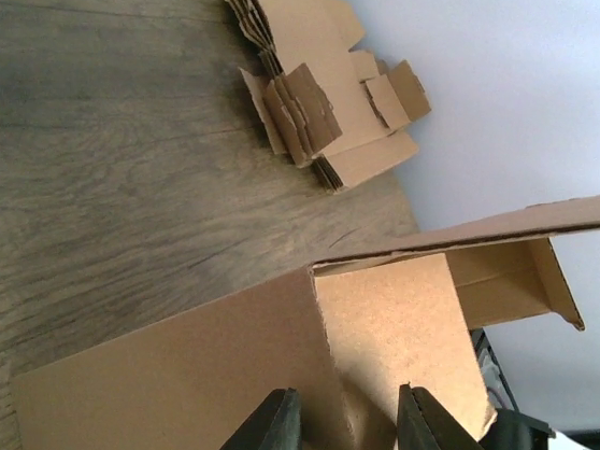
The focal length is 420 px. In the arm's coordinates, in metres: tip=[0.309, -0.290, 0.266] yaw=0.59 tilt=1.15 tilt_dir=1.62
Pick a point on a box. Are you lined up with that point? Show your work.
Box: at (122, 419)
Spot straight below the gripper: (227, 425)
Gap right in the image ≈ -0.007 m
Gap up in the image ≈ 0.004 m
Image right, in the arm's axes = (cos(yaw), sin(yaw)) = (cos(0.59), sin(0.59)) = (0.831, 0.556)
Image up, in the arm's axes = (-sin(yaw), cos(yaw)) = (-0.556, 0.831)
Move = gap right × image right + gap up × image up = -0.007 × (0.831, 0.556) + 0.004 × (-0.556, 0.831) = (-0.008, -0.001) m
New position = tip + move = (0.309, -0.290) + (-0.008, -0.001) = (0.301, -0.291) m
Length of the move = √((-0.008)² + (-0.001)²) = 0.008 m
Lined up (within 0.02 m)? 0.008 < 0.02, so yes
